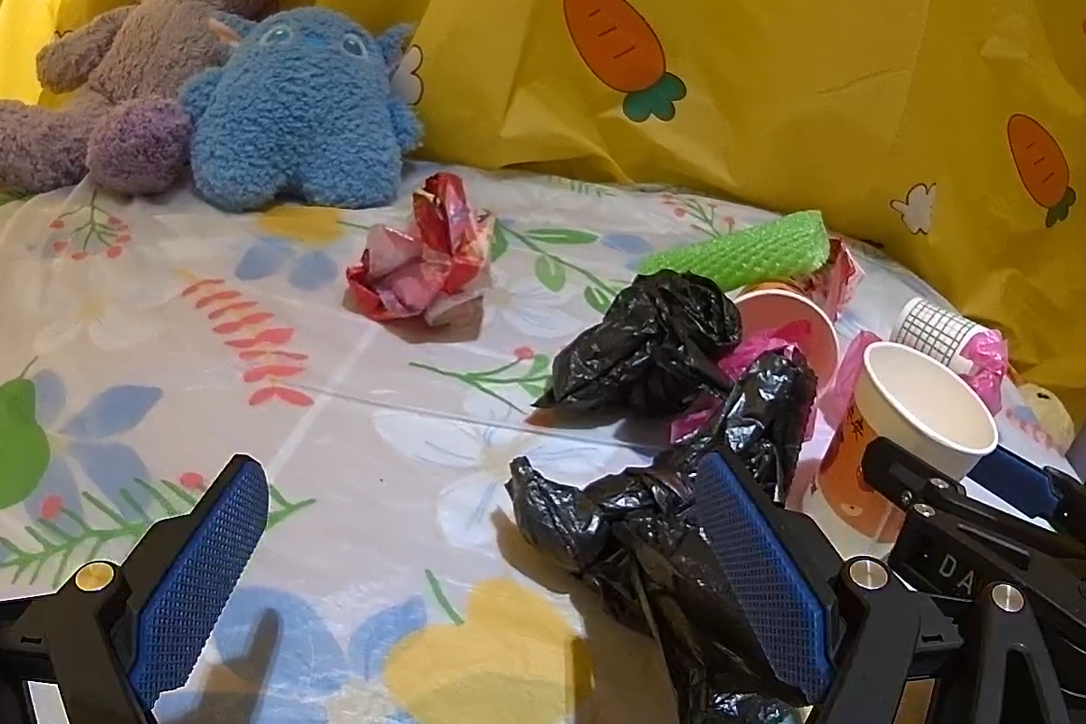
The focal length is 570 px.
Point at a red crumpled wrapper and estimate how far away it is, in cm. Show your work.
Position in the image: (424, 264)
Endpoints: (416, 316), (424, 184)
Size in the image = sqrt((424 - 416)**2 + (316 - 184)**2) = 132 px
Real size ~ 6.9 cm
Depth = focal length * real size / size in the image = 570 * 6.9 / 132 = 29.8 cm
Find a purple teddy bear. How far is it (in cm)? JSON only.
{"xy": [154, 40], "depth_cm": 43.0}
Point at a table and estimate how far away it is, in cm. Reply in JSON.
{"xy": [23, 320], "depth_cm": 24.0}
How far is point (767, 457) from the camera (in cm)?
19.2
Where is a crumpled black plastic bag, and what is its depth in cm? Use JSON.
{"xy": [639, 544], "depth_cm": 14.7}
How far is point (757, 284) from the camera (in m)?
0.294
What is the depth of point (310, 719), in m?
0.124
